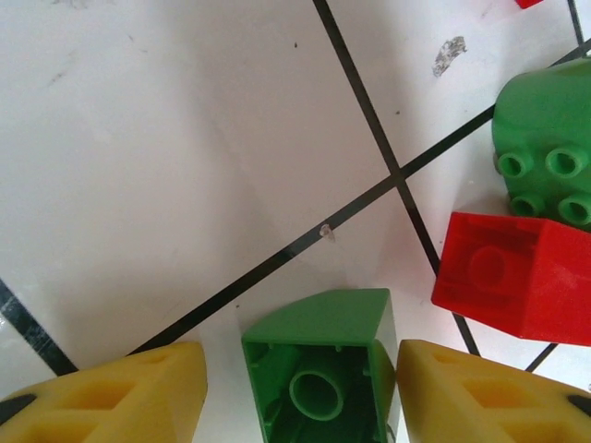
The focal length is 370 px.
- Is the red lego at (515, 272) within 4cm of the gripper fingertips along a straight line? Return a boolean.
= false
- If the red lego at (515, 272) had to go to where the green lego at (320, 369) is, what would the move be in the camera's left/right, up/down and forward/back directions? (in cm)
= 5.3 to the left, 2.0 down, 1.4 back
